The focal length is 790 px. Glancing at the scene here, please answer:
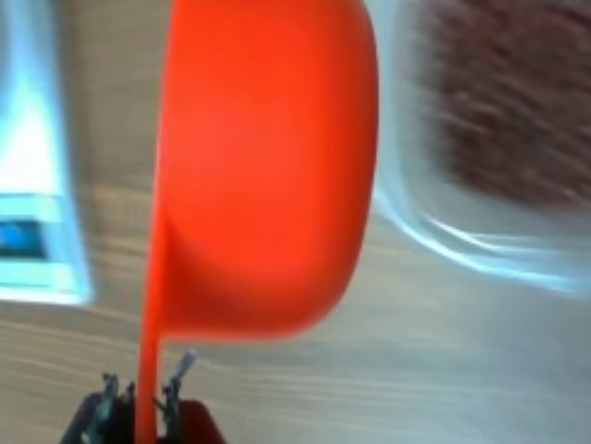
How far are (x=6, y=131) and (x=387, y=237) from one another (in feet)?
0.647

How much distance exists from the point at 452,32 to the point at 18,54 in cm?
21.1

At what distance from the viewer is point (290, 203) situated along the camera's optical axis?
0.099 metres

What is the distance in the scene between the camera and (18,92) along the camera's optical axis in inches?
14.72

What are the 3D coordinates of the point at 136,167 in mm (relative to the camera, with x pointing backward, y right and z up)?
(-384, -80, 27)

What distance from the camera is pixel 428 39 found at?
0.274 metres

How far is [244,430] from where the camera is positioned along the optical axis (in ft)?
1.278

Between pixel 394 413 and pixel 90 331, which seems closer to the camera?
pixel 394 413

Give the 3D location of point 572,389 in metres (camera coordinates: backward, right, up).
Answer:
(-0.324, 0.102, -0.062)

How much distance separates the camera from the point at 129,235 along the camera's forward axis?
393 mm

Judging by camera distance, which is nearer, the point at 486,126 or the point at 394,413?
the point at 486,126

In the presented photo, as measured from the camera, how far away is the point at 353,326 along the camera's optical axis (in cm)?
35.5

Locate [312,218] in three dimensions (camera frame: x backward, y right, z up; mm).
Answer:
(-101, 2, 1)

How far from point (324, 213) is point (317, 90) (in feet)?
0.051

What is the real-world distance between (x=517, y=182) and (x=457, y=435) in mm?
120

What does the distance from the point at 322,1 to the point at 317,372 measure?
0.279 metres

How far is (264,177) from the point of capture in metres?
0.098

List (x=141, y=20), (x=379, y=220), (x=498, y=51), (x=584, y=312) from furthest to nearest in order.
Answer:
(x=141, y=20) → (x=379, y=220) → (x=584, y=312) → (x=498, y=51)

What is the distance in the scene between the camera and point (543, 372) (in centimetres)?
32.7

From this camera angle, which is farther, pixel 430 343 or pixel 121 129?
pixel 121 129

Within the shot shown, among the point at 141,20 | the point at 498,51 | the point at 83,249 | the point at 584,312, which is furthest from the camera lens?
the point at 83,249

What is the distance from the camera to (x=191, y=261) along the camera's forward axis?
9.9cm

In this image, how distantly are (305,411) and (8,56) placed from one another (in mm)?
220
